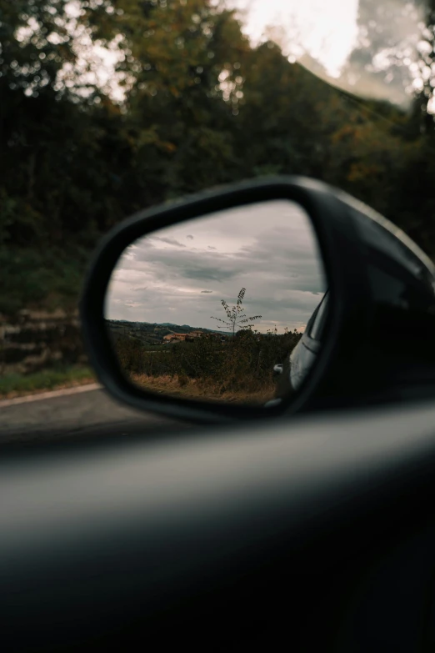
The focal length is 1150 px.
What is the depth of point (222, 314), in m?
0.857
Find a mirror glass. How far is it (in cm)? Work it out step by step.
Location: (222, 305)
Endpoints: (113, 345), (322, 268)
Apparent size = sqrt((322 - 113)^2 + (345 - 268)^2) = 223 px
Real size: about 17.0 cm
Depth = focal length * real size / apparent size = 1150 * 17.0 / 223 = 87.7 cm
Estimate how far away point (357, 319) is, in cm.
78.8
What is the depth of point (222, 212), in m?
0.951
